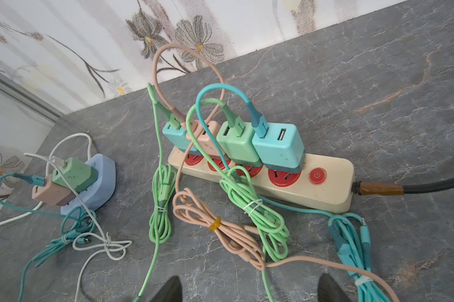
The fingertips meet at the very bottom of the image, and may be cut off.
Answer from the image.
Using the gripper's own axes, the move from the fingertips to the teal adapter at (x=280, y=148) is 2.9 centimetres right, 1.8 centimetres up and 11.2 centimetres forward.
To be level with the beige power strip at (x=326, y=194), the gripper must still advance 10.7 centimetres.
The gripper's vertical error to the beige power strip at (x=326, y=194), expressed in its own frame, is 2.3 centimetres down.
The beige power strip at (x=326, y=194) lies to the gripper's right.
